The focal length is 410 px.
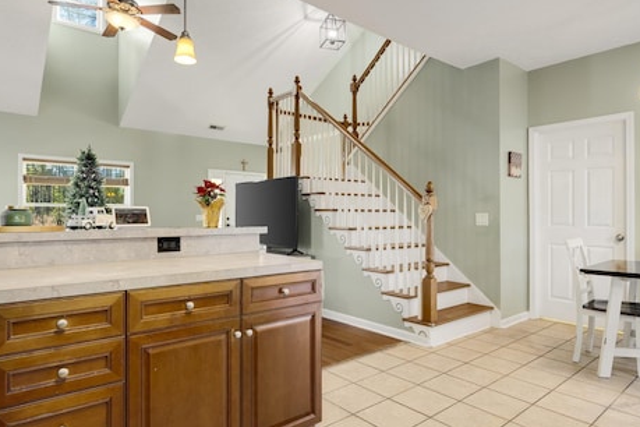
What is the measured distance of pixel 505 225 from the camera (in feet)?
14.3

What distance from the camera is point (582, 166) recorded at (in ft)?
14.1

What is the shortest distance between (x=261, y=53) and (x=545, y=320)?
5512 millimetres

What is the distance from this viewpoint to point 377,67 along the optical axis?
19.7 ft

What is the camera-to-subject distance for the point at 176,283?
1.69 meters

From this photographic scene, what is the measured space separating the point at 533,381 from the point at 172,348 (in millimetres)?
2574

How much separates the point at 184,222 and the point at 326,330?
429 centimetres

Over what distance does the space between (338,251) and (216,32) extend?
3.69 metres

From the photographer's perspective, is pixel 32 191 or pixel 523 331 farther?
pixel 32 191

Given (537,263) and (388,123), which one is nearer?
(537,263)

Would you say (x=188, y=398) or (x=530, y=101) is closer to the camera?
(x=188, y=398)

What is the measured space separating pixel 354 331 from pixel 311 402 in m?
2.15

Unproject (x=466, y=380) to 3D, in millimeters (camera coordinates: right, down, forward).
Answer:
(1072, 1224, 2943)

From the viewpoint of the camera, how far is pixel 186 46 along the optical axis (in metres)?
3.44

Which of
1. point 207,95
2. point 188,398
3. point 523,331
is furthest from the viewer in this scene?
point 207,95

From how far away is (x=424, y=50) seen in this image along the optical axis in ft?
13.9

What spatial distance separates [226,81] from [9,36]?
2.87 m

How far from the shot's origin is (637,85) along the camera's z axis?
12.9 ft

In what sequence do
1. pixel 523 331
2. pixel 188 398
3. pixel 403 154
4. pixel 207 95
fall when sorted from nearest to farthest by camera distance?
pixel 188 398 < pixel 523 331 < pixel 403 154 < pixel 207 95

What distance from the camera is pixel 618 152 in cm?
405

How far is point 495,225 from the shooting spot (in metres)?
4.33

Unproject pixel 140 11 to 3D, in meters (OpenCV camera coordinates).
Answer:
(-1.58, -1.76, 3.59)

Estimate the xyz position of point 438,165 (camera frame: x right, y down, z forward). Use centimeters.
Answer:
(145, -58, 498)
